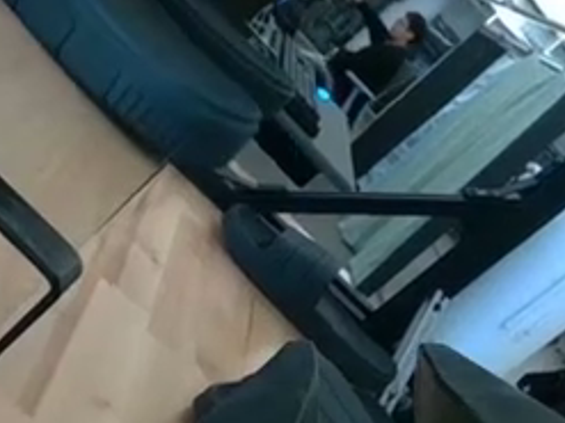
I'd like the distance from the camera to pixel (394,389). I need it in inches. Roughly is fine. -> 28in, roughly.
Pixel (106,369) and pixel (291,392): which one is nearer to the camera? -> Pixel (291,392), I think.
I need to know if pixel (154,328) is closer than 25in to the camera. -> Yes.
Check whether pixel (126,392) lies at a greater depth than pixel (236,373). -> No.
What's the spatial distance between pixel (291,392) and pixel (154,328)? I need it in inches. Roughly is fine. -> The distance is about 17in.
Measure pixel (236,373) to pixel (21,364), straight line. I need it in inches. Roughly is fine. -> Around 8in, point to point.
